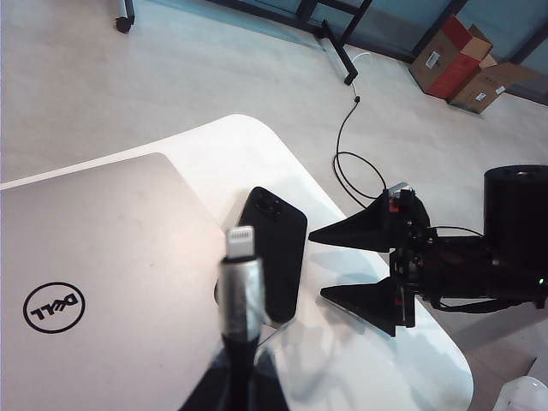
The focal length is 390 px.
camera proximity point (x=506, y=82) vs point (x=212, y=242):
point (x=212, y=242)
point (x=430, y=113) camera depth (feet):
8.7
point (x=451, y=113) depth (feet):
9.3
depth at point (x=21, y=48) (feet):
4.5
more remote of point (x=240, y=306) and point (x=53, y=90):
point (x=53, y=90)
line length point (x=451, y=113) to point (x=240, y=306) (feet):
10.1
